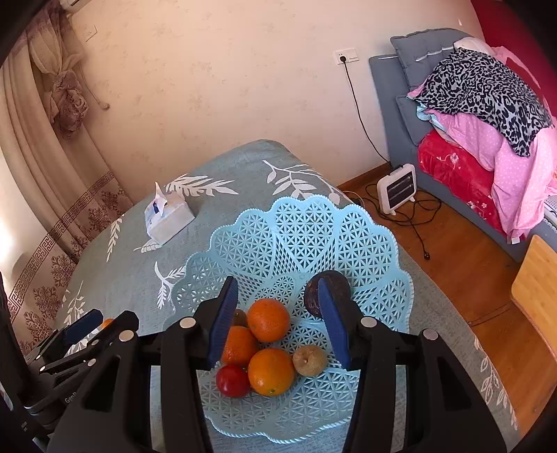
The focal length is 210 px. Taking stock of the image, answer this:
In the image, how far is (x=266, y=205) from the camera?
331 millimetres

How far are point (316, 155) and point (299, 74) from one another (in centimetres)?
51.3

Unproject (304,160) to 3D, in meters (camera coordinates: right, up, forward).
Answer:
(0.176, 0.414, 1.259)

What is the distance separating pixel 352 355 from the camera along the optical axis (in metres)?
0.064

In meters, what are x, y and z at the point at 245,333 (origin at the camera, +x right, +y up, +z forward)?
(-0.025, -0.087, 0.161)

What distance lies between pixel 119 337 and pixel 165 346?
2.3 cm

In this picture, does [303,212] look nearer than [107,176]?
Yes

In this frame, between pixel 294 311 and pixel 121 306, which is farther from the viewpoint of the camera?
pixel 121 306

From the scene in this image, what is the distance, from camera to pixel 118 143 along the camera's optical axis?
2.891 feet

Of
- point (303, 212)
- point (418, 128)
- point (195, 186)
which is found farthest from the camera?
point (418, 128)

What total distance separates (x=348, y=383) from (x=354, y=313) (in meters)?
0.070

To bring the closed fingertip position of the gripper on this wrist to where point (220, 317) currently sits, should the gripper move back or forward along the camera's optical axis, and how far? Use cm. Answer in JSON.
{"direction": "back", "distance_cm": 4.3}

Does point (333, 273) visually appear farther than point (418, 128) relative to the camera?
No

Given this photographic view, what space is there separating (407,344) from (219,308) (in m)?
0.083

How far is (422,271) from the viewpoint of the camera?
165 mm

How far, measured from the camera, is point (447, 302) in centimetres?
13.4

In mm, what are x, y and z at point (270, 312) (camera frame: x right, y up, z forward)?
(-4, -66, 161)

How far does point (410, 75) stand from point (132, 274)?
160.7 centimetres

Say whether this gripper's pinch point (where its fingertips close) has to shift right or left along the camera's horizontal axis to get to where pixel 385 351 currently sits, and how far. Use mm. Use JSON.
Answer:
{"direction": "right", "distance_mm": 37}

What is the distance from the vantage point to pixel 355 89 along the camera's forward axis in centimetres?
107.2

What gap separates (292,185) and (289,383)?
28.2cm

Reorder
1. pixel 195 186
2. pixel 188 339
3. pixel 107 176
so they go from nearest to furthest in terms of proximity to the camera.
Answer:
pixel 188 339
pixel 195 186
pixel 107 176

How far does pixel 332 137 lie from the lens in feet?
4.000

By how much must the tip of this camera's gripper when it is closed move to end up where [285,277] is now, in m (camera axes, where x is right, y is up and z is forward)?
(0.009, -0.015, 0.092)

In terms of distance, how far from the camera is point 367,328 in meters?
0.072

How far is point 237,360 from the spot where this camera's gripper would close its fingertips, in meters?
0.078

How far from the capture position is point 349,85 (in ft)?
3.445
